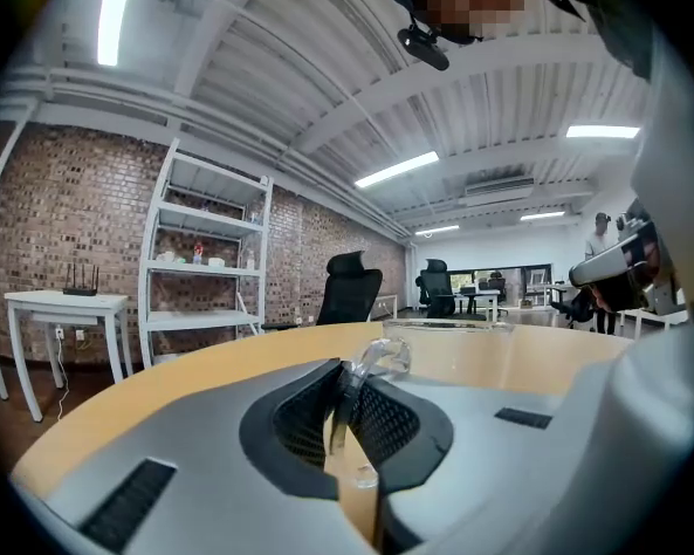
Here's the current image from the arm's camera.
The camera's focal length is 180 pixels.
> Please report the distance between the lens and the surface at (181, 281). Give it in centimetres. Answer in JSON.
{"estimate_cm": 133.8}
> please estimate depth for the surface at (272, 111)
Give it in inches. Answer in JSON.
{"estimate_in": 58.2}
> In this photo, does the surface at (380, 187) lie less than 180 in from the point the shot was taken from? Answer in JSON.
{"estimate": true}
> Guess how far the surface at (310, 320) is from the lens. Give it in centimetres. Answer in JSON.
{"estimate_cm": 264.6}
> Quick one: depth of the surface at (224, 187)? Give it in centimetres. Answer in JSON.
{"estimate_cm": 135.2}
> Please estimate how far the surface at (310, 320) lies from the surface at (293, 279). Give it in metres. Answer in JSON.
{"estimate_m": 0.700}
